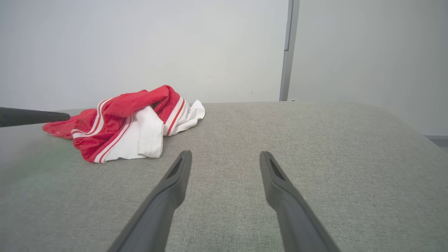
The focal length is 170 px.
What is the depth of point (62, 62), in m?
0.635
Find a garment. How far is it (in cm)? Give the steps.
Position in the image: (123, 125)
Edge pixels: (119, 95), (132, 159)
Size in the image = sqrt((132 - 119)^2 + (159 - 95)^2) = 65 px
Actual size ≈ 11.0 cm
Depth = focal length * actual size / size in the image = 170 * 11.0 / 65 = 28.8 cm
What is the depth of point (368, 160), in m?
0.240
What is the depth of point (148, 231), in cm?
6.1
